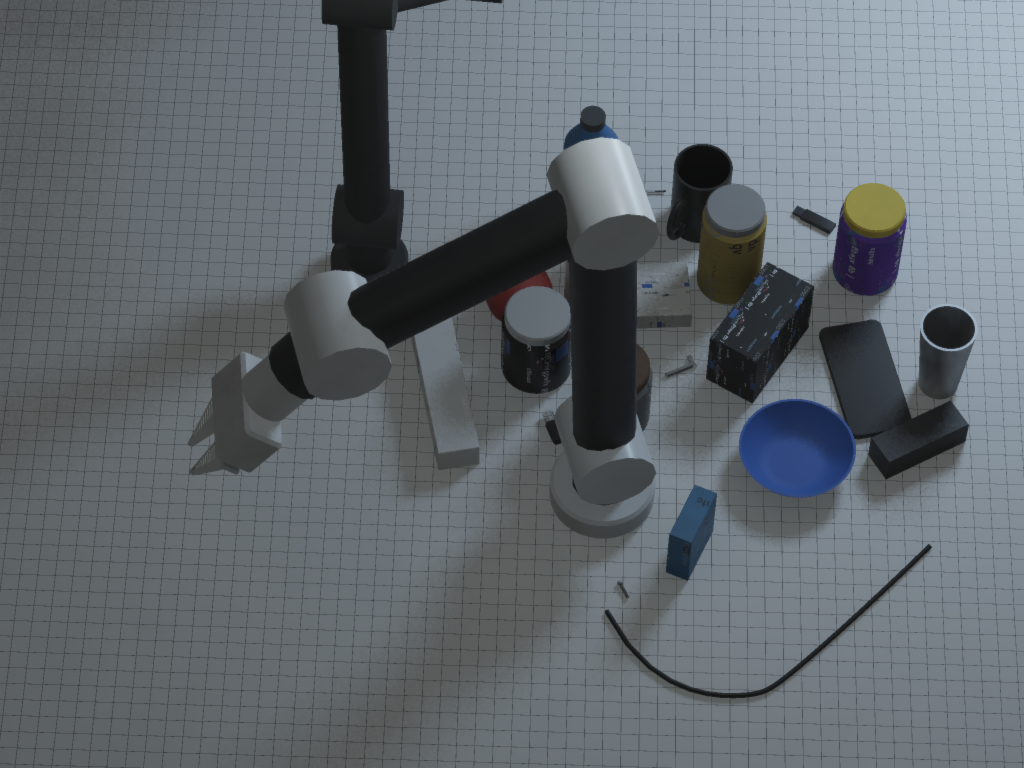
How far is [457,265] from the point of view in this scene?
3.70 meters

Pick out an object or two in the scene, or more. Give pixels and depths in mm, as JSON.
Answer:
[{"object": "cup", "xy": [944, 348], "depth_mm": 4166}]

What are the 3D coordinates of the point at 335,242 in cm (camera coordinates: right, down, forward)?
(-20.6, -16.6, 425.6)

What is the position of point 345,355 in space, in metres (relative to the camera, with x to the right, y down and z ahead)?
(-0.170, -0.029, 3.706)

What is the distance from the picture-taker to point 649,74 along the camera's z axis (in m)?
4.53

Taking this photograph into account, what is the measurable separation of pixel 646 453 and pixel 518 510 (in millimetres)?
194

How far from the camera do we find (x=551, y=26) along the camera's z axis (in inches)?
179.99

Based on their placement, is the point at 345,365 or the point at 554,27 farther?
the point at 554,27

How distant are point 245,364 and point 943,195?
3.347 ft

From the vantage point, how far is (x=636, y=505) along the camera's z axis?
413.8 cm

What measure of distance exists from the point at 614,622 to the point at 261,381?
54.9 cm

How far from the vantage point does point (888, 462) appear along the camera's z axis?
13.689ft

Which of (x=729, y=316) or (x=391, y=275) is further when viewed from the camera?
(x=729, y=316)

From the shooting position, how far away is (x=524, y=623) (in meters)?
4.09

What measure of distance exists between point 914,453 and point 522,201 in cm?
59.0

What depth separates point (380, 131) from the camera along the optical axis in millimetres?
4102

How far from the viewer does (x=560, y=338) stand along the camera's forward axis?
418.6 centimetres

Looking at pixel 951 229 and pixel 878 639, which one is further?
pixel 951 229
